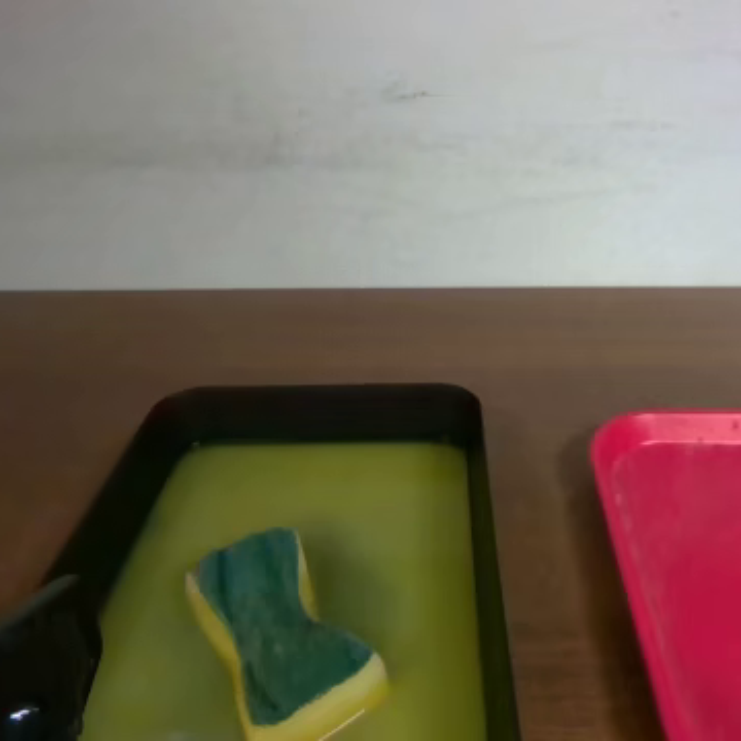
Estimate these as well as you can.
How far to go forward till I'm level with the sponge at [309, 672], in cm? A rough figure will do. 10 cm
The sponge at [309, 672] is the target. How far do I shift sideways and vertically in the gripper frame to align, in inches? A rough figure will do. Left by 2 in, then down by 5 in
